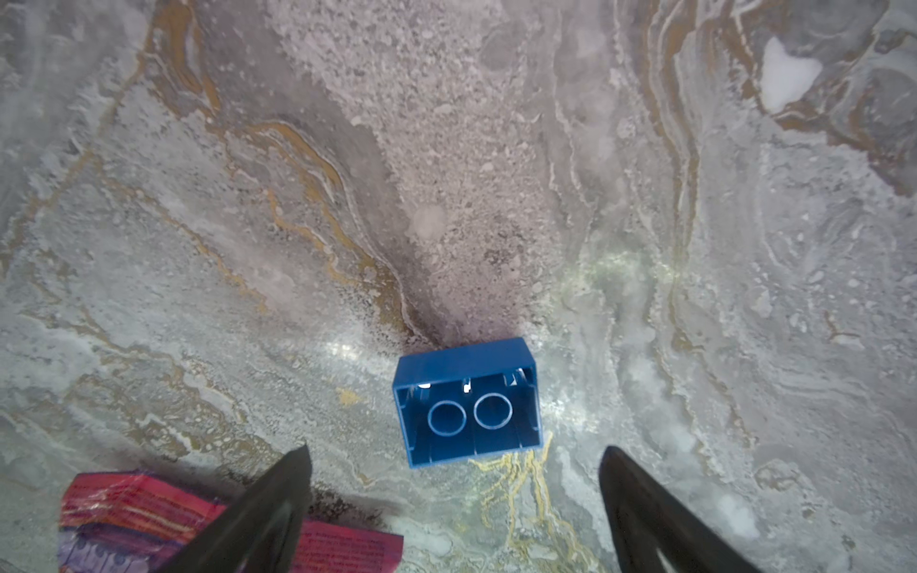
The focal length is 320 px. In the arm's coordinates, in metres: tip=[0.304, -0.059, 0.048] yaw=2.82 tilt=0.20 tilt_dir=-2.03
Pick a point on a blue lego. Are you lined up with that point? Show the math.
Blue lego: pixel (466, 401)
Going straight down, the gripper lands at: (450, 420)
Gap right in the image: about 0.006 m
Gap up in the image: about 0.007 m
Image right, in the arm's axes = (cos(yaw), sin(yaw)) = (cos(2.82), sin(2.82)) = (-0.949, 0.316)
Image up, in the arm's axes = (-sin(yaw), cos(yaw)) = (-0.316, -0.949)
Move = gap right * image right + gap up * image up = 0.006 * (-0.949, 0.316) + 0.007 * (-0.316, -0.949) = (-0.008, -0.005) m
Target = tip + move = (0.304, -0.059) + (-0.008, -0.005) = (0.296, -0.064) m
Length of the move = sqrt((-0.008)^2 + (-0.005)^2) = 0.009 m
Lined up (within 0.02 m)? 0.009 < 0.02, so yes
